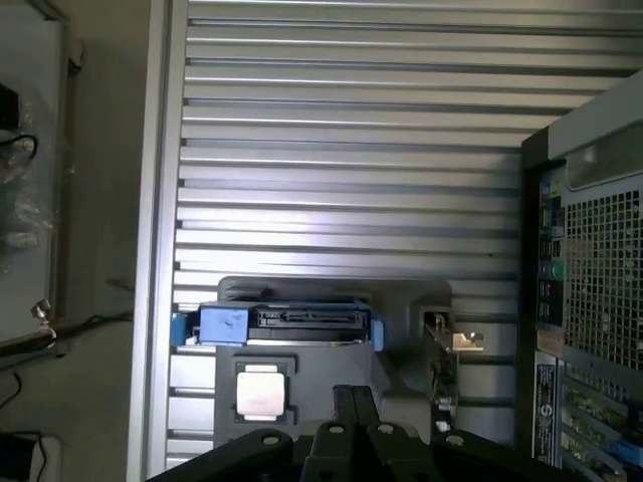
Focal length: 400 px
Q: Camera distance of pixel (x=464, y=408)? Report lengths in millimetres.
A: ~365 mm.
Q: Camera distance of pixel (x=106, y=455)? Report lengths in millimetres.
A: ~1212 mm.
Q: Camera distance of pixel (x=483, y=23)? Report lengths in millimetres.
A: ~380 mm.
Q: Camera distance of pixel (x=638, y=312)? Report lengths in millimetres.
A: ~236 mm.
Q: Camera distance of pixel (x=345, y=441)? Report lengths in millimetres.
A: ~97 mm.
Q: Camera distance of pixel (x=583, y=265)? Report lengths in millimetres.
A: ~290 mm.
